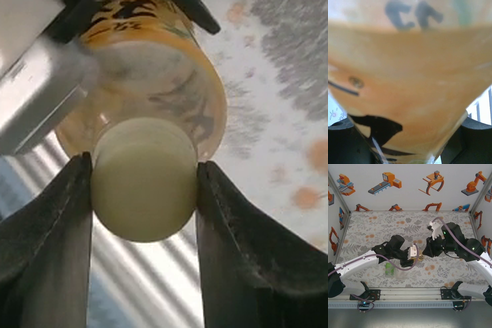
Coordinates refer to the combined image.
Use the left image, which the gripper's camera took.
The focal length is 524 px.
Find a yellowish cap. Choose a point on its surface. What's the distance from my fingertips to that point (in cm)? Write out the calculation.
Where the fingertips would meet: pixel (146, 167), depth ≈ 14.9 cm
Yellowish cap: pixel (144, 189), depth ≈ 13.7 cm
Ahead = object depth - fingertip depth = 13.7 - 14.9 = -1.2 cm
Right of the fingertips ≈ -0.1 cm
Down from the fingertips ≈ 0.4 cm
Straight-line distance = √(ahead² + right² + down²) = √((-1.2)² + (-0.1)² + 0.4²) = 1.3 cm
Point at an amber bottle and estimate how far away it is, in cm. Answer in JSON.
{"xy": [153, 56], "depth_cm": 17.1}
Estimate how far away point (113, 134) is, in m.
0.141
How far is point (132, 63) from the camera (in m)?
0.170
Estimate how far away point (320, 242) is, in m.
0.423
